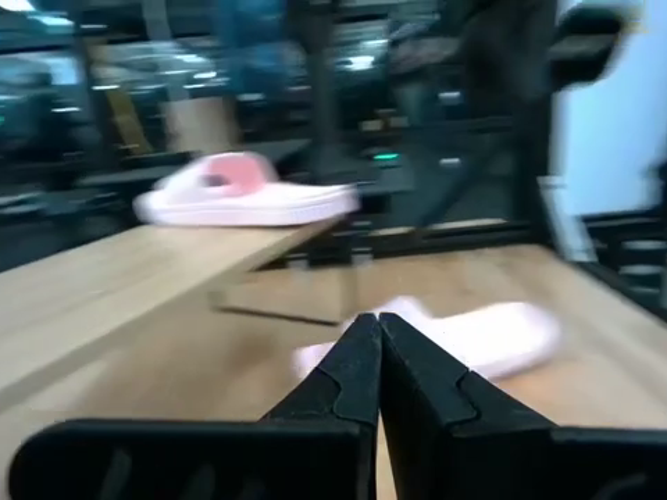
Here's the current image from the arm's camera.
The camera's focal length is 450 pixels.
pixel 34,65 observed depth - 118.4 inches
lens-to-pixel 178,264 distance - 13.7 inches
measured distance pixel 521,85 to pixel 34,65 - 142.2 inches
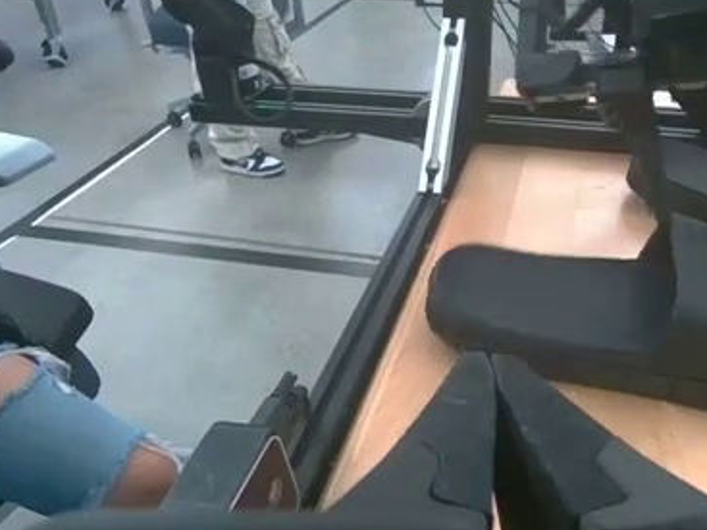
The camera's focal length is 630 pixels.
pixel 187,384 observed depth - 60.8 inches
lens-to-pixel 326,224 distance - 83.8 inches
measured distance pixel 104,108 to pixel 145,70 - 22.5 inches
